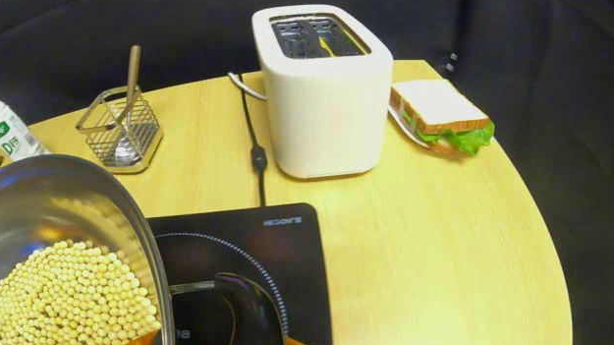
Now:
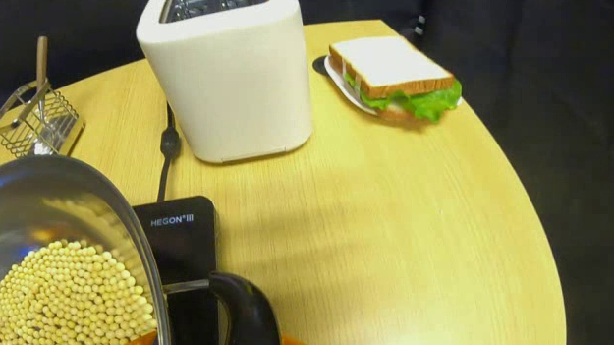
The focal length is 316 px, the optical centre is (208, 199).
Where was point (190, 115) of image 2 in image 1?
[287, 136]
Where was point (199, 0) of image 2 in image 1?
[292, 34]
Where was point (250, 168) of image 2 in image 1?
[328, 185]
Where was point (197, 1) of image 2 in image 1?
[290, 35]
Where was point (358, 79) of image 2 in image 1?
[415, 116]
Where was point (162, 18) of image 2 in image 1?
[280, 50]
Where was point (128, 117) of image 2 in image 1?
[208, 130]
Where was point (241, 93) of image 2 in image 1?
[338, 123]
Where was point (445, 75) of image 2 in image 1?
[482, 116]
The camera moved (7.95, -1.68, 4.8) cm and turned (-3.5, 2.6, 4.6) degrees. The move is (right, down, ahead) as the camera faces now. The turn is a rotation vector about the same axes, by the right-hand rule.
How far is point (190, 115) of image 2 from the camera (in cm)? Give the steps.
Same point in image 1: (287, 136)
Lens distortion: too large to triangulate
Estimated depth ≈ 25.4 cm
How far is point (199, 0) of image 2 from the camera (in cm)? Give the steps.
Same point in image 1: (292, 34)
Lens distortion: too large to triangulate
Estimated depth ≈ 25.9 cm
